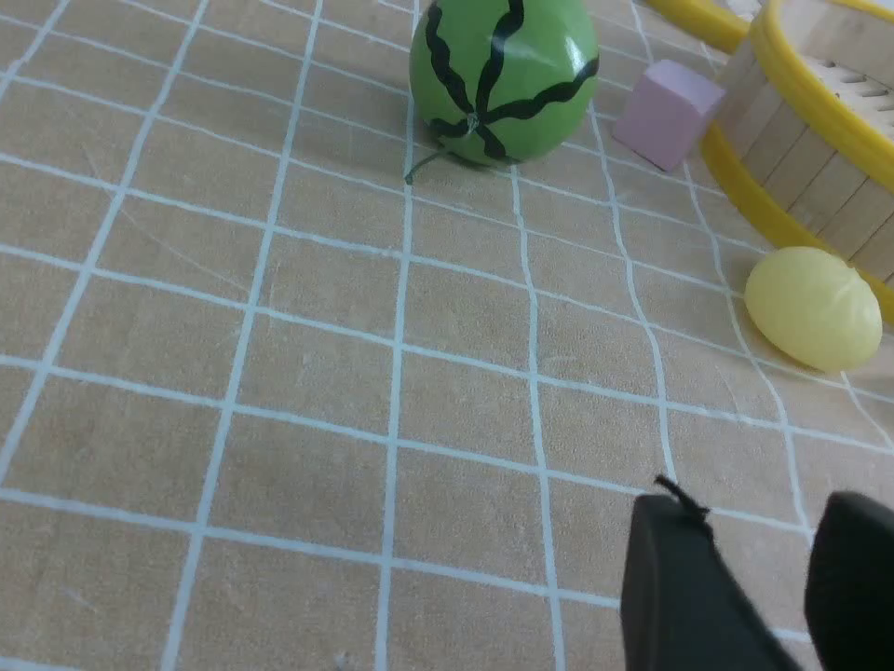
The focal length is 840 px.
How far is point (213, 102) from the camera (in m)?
0.32
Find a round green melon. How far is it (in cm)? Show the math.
Position in the image: (503, 52)
Edges: (410, 82), (595, 82)
Span in pixels = 595 - 410 = 185 px
Physical span: about 7.1 cm
Distance = focal length * physical span / span in pixels = 840 * 7.1 / 185 = 32.2 cm
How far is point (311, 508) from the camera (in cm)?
21.5
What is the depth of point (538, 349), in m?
0.29
